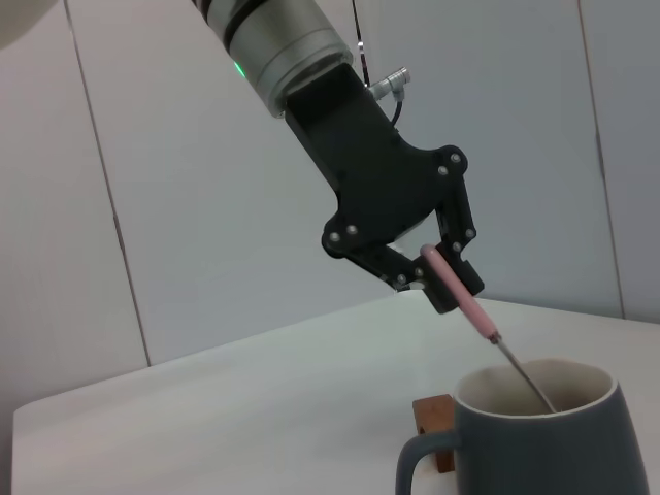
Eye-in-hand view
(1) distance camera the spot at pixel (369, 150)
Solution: Around 329 millimeters.
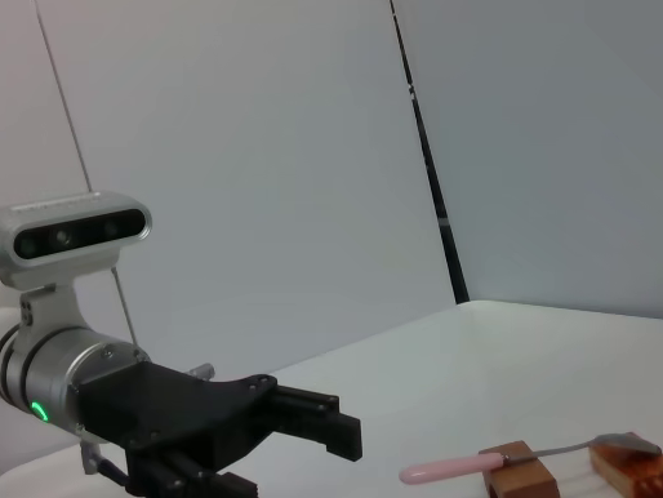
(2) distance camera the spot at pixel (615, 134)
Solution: Around 740 millimeters.
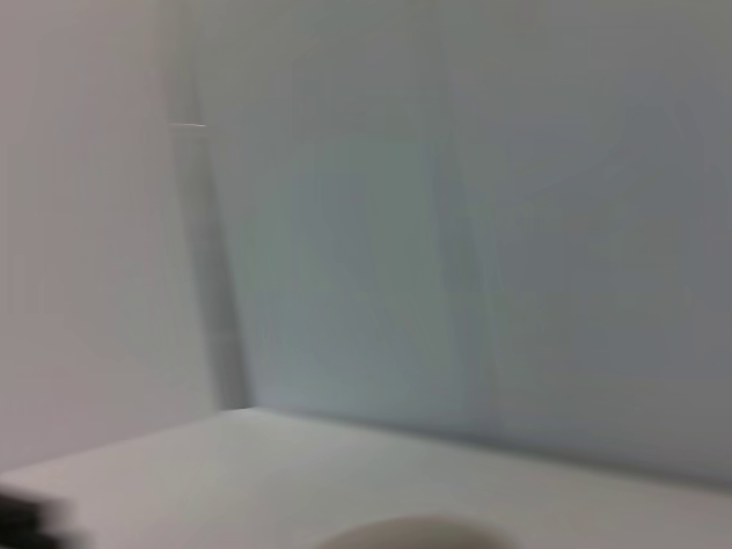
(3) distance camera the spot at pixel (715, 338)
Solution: Around 500 millimeters.
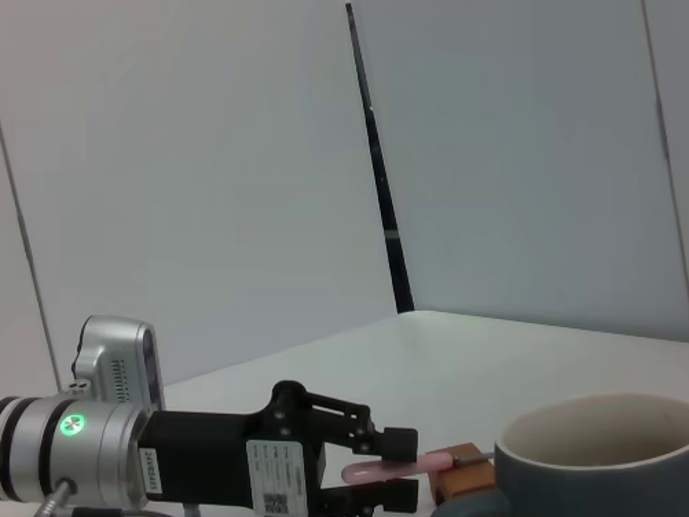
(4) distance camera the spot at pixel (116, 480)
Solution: Around 436 millimeters.
